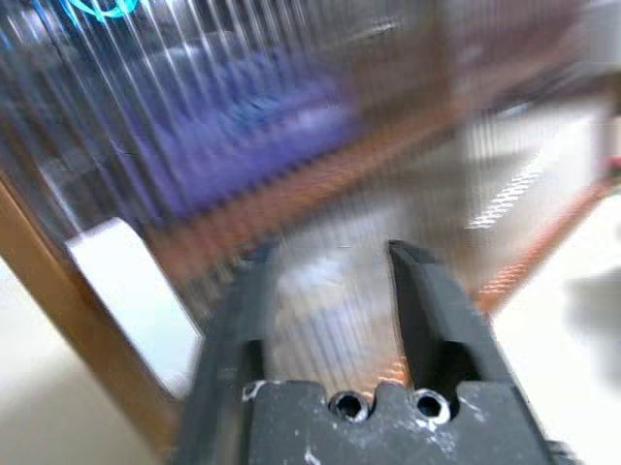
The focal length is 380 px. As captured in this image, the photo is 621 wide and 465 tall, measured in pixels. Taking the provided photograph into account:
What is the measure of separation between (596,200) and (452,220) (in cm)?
21.5

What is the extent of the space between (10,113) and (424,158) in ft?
0.65

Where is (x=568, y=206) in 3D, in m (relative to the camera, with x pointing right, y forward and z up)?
(0.228, 0.335, 0.026)

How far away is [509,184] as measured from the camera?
280 millimetres

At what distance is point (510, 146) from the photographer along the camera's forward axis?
0.27 meters

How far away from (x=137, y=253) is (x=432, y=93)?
0.18m

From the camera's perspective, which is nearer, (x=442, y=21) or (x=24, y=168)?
(x=24, y=168)

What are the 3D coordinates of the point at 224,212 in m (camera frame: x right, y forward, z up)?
(-0.037, 0.165, 0.010)

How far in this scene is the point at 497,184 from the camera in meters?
0.27

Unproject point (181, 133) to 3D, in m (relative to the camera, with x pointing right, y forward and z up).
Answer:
(-0.051, 0.150, 0.040)

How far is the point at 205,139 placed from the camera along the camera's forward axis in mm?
155

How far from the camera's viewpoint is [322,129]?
0.19 metres

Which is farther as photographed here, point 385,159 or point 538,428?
point 385,159

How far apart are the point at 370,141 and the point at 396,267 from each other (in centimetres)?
11.9

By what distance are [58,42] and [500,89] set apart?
9.86 inches

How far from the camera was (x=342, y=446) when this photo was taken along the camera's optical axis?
1.96 inches

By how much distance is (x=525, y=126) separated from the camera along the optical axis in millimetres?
277

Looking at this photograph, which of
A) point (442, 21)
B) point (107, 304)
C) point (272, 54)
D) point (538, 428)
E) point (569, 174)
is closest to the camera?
point (538, 428)

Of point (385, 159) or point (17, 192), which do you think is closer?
point (17, 192)

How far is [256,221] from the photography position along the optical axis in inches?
6.89

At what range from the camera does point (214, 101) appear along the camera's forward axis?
15.5 centimetres

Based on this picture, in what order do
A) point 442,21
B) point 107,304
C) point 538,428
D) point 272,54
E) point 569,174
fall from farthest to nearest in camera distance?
point 569,174
point 442,21
point 272,54
point 107,304
point 538,428

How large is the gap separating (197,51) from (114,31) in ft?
0.10
